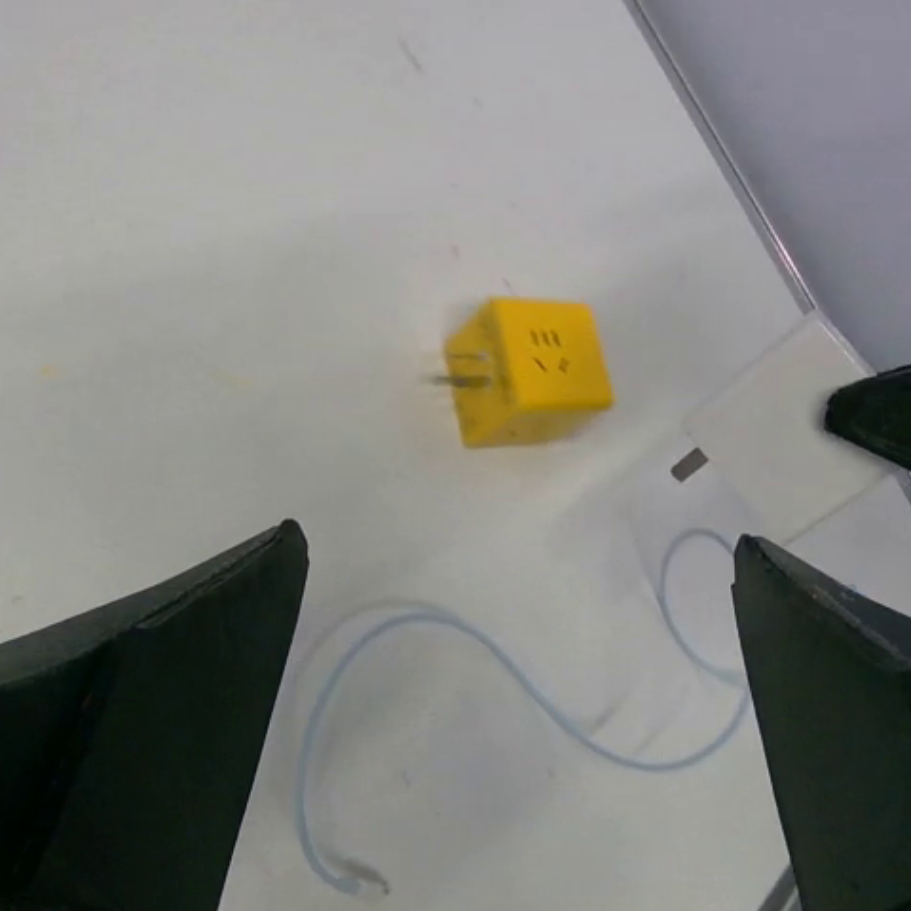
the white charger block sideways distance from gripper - 73 mm right
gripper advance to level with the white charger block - 78 mm
